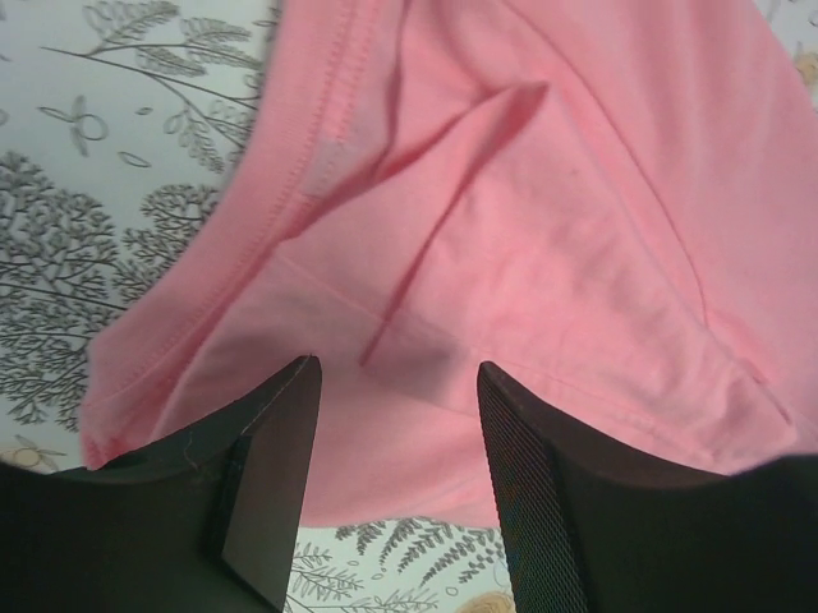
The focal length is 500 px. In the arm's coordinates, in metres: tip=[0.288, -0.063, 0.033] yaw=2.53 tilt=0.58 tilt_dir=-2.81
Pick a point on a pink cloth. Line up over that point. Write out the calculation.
Pink cloth: at (560, 190)
Spot straight below the gripper: (384, 357)
Error right in the picture ≈ 0.054 m
Error up in the picture ≈ 0.050 m
Picture right, in the arm's axes = (cos(yaw), sin(yaw)) = (cos(2.53), sin(2.53)) = (-0.819, 0.574)
Picture up, in the arm's axes = (-sin(yaw), cos(yaw)) = (-0.574, -0.819)
Move = error right * picture right + error up * picture up = 0.054 * (-0.819, 0.574) + 0.050 * (-0.574, -0.819) = (-0.073, -0.010) m
New position = tip + move = (0.288, -0.063) + (-0.073, -0.010) = (0.215, -0.073) m
Distance to move = sqrt((-0.073)^2 + (-0.010)^2) = 0.074 m
Lined up already (within 0.02 m)? 0.074 >= 0.02, so no
